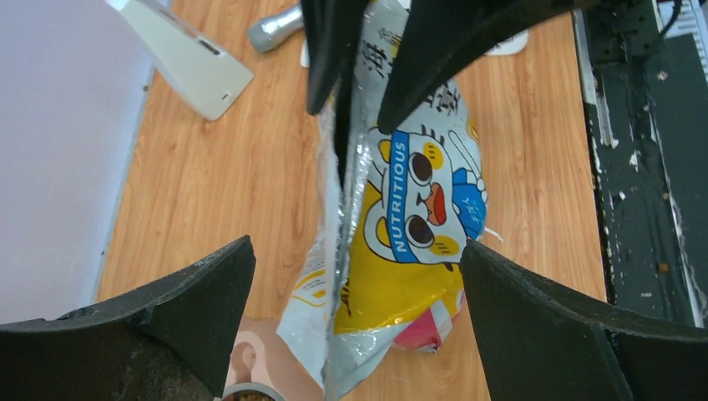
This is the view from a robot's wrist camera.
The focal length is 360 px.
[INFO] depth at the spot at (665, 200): 38 cm
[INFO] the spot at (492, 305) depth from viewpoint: 11 cm
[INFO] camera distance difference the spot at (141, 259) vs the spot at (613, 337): 50 cm
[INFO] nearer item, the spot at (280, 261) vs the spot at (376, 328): the spot at (376, 328)
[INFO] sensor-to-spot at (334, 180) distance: 18 cm
